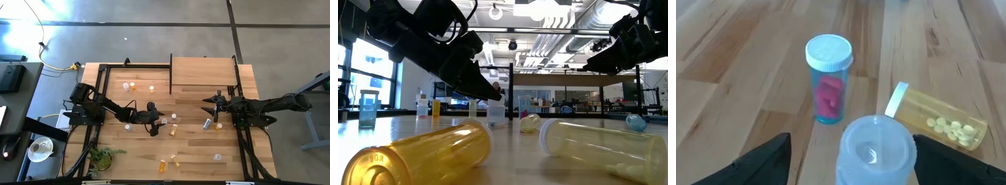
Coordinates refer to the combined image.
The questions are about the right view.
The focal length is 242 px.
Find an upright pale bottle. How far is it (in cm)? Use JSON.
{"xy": [871, 168], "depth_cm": 9.4}
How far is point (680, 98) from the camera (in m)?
0.19
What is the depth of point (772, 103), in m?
0.19
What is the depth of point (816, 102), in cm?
16.4
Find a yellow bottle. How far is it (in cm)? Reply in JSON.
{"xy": [938, 116], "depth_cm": 16.9}
